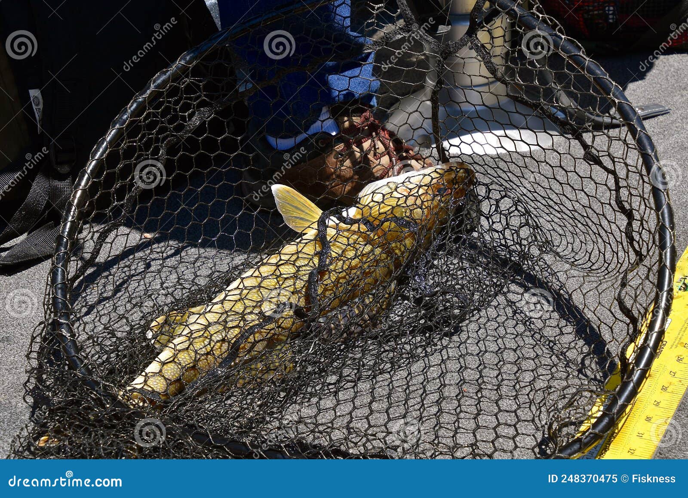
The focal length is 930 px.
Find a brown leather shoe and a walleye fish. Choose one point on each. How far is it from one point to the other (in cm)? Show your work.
Brown leather shoe: pixel (332, 161), depth ≈ 123.2 cm
Walleye fish: pixel (301, 281), depth ≈ 104.3 cm
Offset in the image plane ≈ 15.5 cm
Depth offset = 123.2 − 104.3 = 18.9 cm
Total distance = √(offset in the image plane² + depth offset²) = √(15.5² + 18.9²) = 24.4 cm
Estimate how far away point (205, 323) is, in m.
1.023
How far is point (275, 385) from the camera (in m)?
1.014
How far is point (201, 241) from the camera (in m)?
1.248
